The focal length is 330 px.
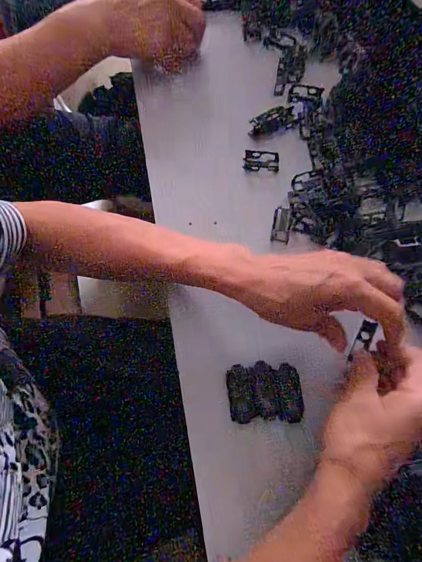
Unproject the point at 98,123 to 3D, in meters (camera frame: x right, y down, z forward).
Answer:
(-0.172, -0.240, 0.505)

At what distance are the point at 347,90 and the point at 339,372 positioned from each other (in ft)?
1.096

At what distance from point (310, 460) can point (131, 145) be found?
1.627ft

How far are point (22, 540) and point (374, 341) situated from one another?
1.161 ft

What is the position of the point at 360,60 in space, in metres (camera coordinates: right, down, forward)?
(0.180, -0.266, 0.400)

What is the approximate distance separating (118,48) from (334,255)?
350mm

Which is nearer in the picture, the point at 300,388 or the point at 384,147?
the point at 300,388

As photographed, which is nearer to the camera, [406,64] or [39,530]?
[39,530]

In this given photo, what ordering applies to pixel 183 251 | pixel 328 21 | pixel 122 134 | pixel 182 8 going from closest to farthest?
pixel 183 251 < pixel 182 8 < pixel 328 21 < pixel 122 134

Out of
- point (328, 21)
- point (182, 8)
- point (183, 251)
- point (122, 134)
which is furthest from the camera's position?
point (122, 134)

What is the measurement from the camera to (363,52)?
39.8 centimetres

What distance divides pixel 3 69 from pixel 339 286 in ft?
1.466

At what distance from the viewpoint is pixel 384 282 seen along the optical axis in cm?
25.4

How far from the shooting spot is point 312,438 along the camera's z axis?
29.9cm

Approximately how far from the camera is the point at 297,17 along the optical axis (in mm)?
422

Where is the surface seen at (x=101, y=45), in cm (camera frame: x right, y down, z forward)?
(-12.7, -27.2, 38.2)

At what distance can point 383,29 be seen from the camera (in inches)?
15.31

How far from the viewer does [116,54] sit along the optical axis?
15.53 inches

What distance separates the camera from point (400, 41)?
0.382 m

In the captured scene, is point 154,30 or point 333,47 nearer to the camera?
point 154,30

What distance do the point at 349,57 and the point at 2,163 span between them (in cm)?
51.7

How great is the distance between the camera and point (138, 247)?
0.936 feet

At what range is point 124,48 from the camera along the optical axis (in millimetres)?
386
